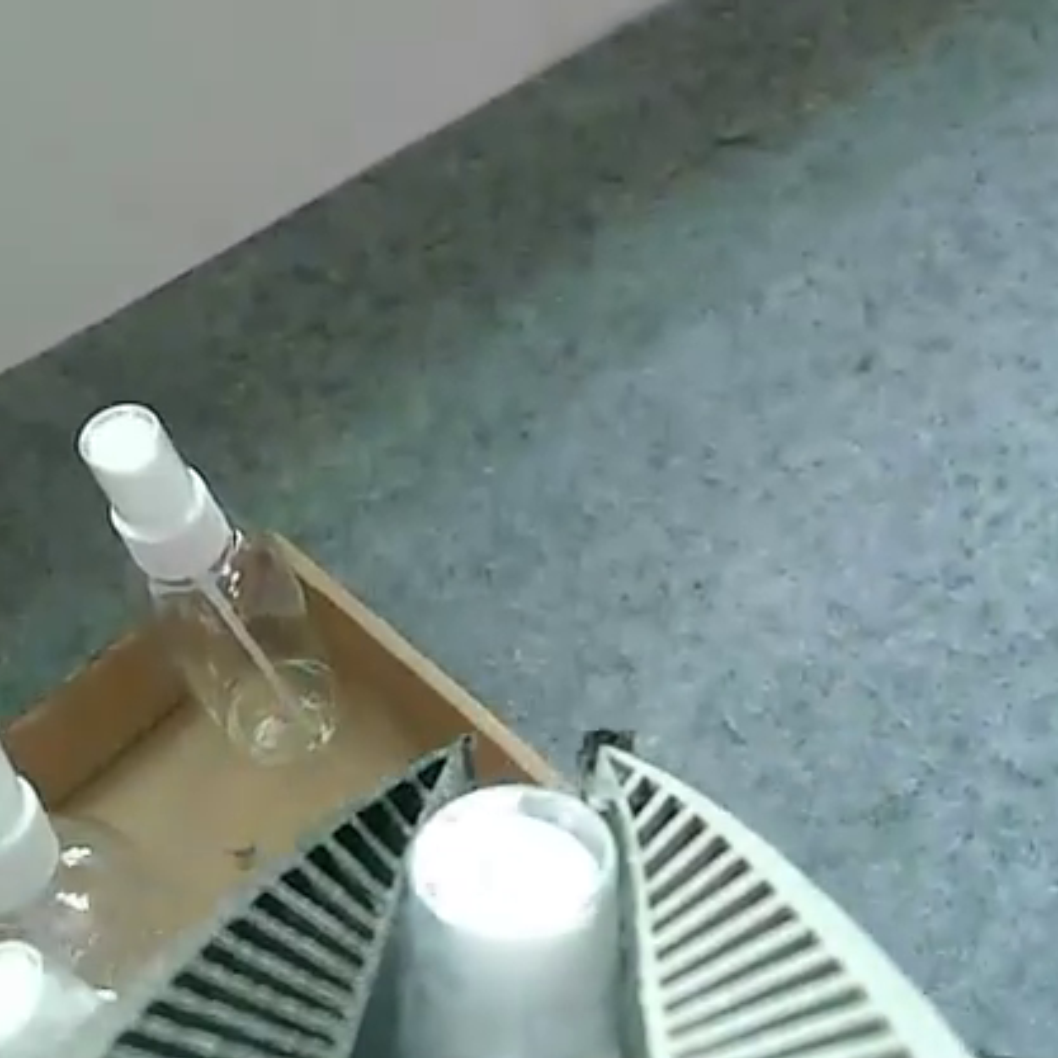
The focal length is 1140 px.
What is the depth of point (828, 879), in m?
0.318
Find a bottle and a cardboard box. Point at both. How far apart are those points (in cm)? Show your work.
Bottle: pixel (227, 594), depth ≈ 28.3 cm
Cardboard box: pixel (120, 749), depth ≈ 35.5 cm
Offset across the image ≈ 6.9 cm
Depth offset = 35.5 - 28.3 = 7.2 cm
Distance = √(offset across the image² + depth offset²) = √(6.9² + 7.2²) = 10.0 cm
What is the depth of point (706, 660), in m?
0.357
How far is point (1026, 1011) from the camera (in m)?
0.297
